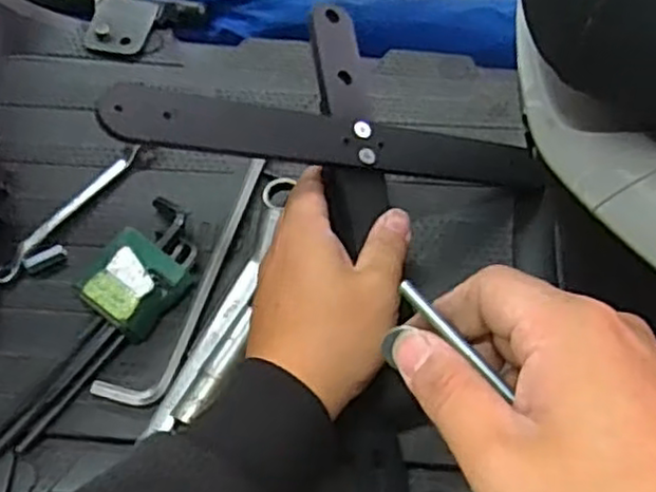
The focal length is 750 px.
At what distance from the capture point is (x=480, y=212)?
499 mm

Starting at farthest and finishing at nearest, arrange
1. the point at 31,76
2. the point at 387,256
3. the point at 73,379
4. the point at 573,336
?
the point at 31,76
the point at 73,379
the point at 387,256
the point at 573,336

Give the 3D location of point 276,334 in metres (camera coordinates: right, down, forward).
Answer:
(-0.024, 0.042, 0.359)

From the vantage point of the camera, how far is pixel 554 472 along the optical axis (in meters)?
0.218

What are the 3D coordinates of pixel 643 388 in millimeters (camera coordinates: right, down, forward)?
(95, 43, 223)

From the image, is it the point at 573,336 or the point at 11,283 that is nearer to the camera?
the point at 573,336

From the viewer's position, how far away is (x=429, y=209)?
0.505 metres

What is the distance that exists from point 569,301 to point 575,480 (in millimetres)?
59

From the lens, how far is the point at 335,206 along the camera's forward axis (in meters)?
0.424

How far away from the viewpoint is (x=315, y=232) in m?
0.390

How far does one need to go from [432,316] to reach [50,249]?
31.9 centimetres

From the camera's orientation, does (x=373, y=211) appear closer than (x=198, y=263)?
Yes

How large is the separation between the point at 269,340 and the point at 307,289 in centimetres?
3.1

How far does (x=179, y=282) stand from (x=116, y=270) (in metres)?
0.040

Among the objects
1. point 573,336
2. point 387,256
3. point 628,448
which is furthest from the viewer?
point 387,256

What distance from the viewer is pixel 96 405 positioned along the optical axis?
454 millimetres

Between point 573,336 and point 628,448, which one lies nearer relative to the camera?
point 628,448

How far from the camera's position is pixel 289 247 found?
1.264 feet

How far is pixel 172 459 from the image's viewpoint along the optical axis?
31.2cm

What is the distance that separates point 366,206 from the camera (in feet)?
1.396

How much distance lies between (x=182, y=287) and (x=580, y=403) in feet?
1.018

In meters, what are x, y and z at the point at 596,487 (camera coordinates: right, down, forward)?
(0.076, 0.069, 0.211)

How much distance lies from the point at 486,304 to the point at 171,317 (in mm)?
264
